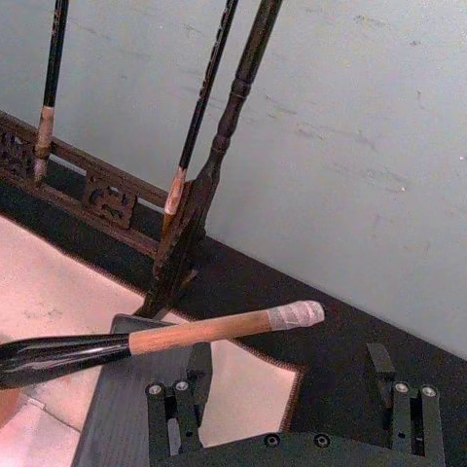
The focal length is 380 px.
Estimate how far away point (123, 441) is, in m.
0.20
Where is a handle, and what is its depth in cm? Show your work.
Location: (305, 313)
Edge pixels: (128, 342), (323, 310)
Apparent span = √((323 − 128)² + (342 − 310)²) = 198 px
Physical span ≈ 11.5 cm
Depth = focal length × physical span / apparent span = 380 × 11.5 / 198 = 22.1 cm
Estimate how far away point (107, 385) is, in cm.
21.4
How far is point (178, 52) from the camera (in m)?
0.43
